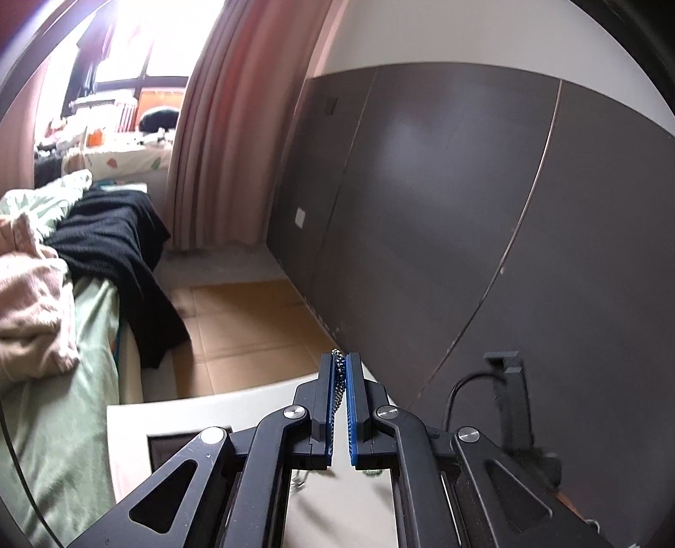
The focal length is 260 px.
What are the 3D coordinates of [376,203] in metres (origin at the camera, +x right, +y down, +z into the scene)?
(0.138, -0.250, 0.899)

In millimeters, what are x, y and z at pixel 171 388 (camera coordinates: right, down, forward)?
(-560, 373, 692)

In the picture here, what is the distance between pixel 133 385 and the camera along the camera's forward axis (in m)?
0.459

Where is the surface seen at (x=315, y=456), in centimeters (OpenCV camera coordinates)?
(-0.7, 5.5, 6.5)

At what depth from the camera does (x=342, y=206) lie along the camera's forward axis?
1062mm

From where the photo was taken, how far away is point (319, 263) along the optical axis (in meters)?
1.213

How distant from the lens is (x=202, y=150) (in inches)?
45.74

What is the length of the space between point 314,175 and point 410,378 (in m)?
1.001

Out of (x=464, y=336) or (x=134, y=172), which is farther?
(x=134, y=172)

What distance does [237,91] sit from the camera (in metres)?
1.086

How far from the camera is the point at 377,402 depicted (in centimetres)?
8.8

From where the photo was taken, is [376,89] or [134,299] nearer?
[134,299]

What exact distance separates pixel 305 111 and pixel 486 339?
1435 millimetres

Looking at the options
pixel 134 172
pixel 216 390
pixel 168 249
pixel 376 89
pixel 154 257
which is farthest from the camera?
pixel 168 249

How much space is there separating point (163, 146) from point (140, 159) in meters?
0.150

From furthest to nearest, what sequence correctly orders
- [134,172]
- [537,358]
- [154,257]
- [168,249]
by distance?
[168,249]
[134,172]
[154,257]
[537,358]

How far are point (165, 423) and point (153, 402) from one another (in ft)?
1.850

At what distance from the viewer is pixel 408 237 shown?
0.791 metres

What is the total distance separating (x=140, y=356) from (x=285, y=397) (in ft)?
2.076

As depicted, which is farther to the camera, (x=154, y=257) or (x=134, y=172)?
(x=134, y=172)

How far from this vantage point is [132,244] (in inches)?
24.05

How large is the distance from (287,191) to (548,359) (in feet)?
4.857

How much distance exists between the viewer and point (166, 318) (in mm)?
733
